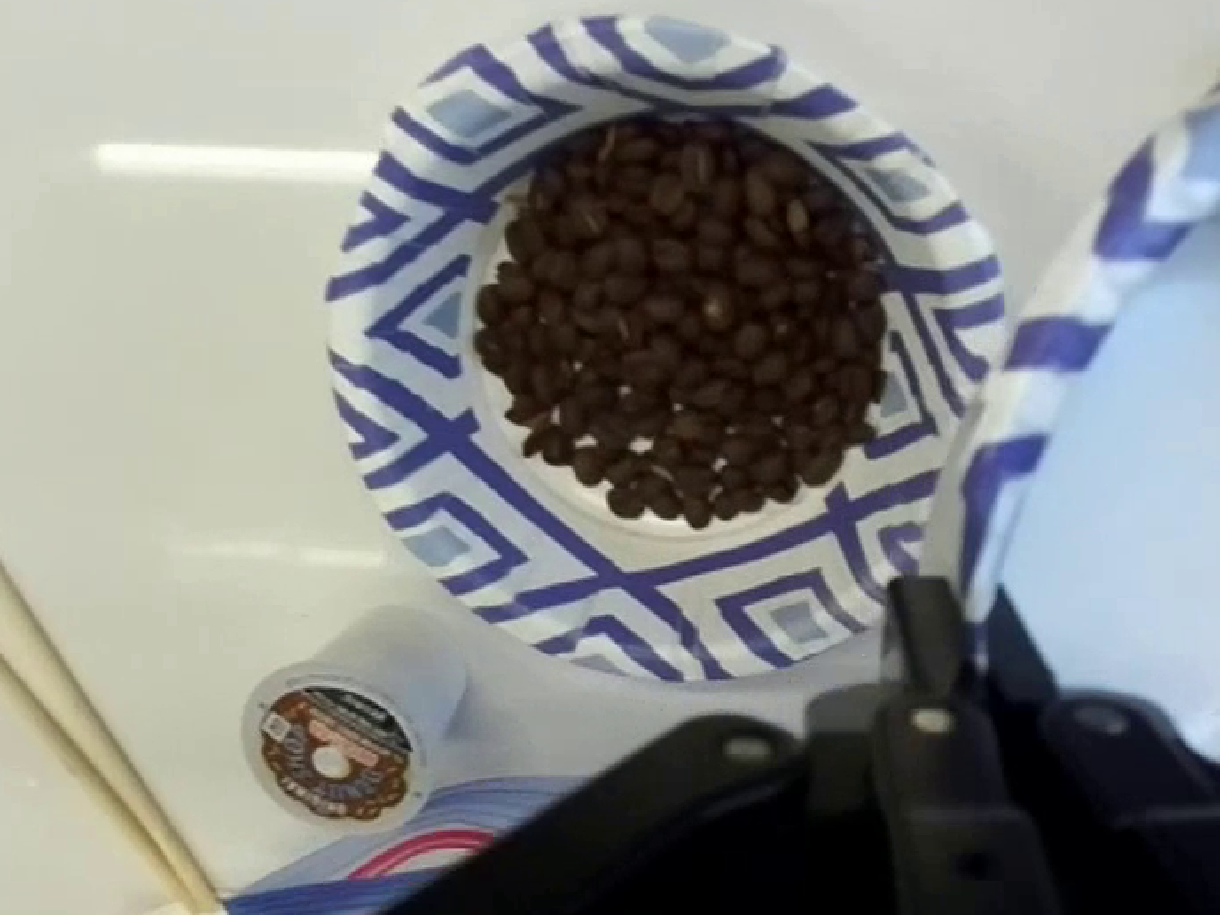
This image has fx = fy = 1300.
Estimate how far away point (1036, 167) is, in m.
0.287
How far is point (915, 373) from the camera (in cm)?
29.2
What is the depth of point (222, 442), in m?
0.344
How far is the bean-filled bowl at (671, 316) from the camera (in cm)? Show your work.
Actual size: about 14.5 cm
Edge pixels: (537, 648), (763, 45)
Size in pixels = sqrt((763 - 537)^2 + (648 - 45)^2) = 644 px
Distance from the camera = focal length * actual size / size in pixels = 1300 * 14.5 / 644 = 29.3 cm
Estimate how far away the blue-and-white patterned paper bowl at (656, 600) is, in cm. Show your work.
Actual size: about 14.5 cm
Edge pixels: (536, 646), (765, 45)
Size in pixels = sqrt((765 - 536)^2 + (646 - 45)^2) = 643 px
Distance from the camera = focal length * actual size / size in pixels = 1300 * 14.5 / 643 = 29.3 cm
